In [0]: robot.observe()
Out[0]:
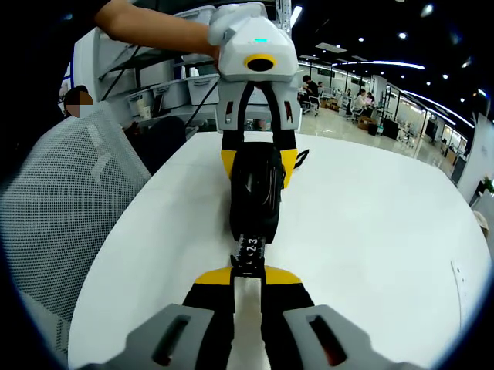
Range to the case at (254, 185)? Somewhere near 5.2 inches.
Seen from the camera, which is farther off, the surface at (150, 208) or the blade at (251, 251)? Probably the surface at (150, 208).
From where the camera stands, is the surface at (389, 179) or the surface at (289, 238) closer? Looks like the surface at (289, 238).
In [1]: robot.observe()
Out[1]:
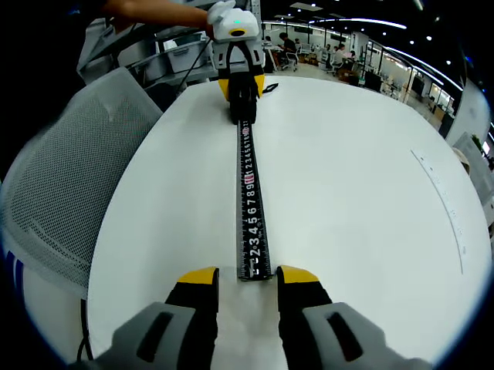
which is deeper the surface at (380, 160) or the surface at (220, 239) the surface at (380, 160)
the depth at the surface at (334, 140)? The camera is 9.1 inches from the surface at (334, 140).
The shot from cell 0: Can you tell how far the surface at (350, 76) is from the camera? Close to 156.9 inches.
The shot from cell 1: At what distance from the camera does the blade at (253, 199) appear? That's 6.2 inches.
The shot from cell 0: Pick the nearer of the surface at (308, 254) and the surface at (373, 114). Should be the surface at (308, 254).
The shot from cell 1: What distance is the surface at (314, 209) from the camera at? Around 6.3 inches.
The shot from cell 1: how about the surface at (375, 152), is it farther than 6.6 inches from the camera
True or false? True.
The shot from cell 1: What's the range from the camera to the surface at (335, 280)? Roughly 4.5 inches.
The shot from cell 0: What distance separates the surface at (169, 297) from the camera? That's 4.6 inches.
